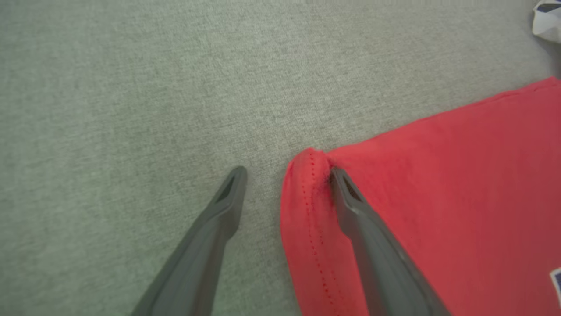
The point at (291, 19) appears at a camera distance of 0.135m.
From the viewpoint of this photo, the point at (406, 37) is 0.155m away.
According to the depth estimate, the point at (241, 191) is 0.091m from the camera.
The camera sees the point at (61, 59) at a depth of 0.096m.
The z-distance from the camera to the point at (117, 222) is 0.082m.
